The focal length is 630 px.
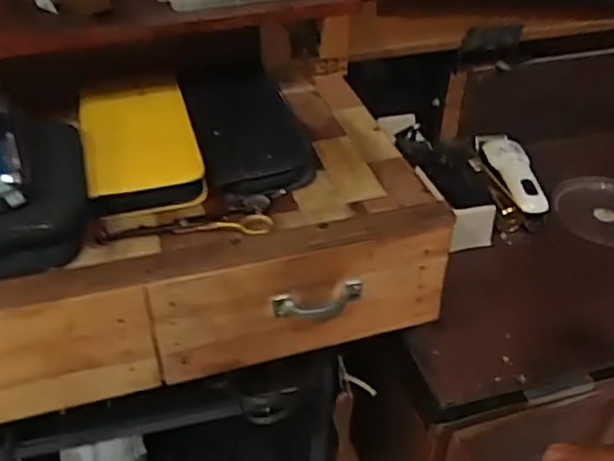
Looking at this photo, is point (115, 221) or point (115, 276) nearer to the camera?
point (115, 276)

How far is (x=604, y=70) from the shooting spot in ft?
2.793

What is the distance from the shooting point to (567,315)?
0.653 metres

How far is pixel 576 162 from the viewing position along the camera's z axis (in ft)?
3.046

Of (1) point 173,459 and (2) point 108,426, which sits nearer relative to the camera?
(2) point 108,426

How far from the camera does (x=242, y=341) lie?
19.95 inches

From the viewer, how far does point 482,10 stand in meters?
0.728

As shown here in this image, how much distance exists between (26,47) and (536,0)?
0.560 meters

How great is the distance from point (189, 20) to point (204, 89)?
102 millimetres

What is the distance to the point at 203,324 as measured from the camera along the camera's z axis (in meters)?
0.483

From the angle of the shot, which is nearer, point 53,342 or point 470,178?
point 53,342

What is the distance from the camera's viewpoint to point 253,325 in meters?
0.502

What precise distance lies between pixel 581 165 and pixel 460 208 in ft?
1.129

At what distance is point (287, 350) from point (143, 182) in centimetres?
18.3

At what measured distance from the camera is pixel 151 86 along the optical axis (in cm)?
62.8

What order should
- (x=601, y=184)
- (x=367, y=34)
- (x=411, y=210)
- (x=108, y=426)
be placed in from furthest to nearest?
1. (x=601, y=184)
2. (x=367, y=34)
3. (x=108, y=426)
4. (x=411, y=210)

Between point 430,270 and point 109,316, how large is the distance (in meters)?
0.257

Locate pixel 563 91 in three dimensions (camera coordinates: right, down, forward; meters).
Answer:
(0.348, -0.188, 0.855)

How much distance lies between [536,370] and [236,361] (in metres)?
0.278

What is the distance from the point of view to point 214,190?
52.0 cm

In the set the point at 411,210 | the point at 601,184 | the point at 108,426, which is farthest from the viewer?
the point at 601,184

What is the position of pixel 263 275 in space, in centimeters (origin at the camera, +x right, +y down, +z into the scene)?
(-3.3, 3.4, 47.6)

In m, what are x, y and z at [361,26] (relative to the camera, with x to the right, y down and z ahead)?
(0.060, -0.226, 0.696)
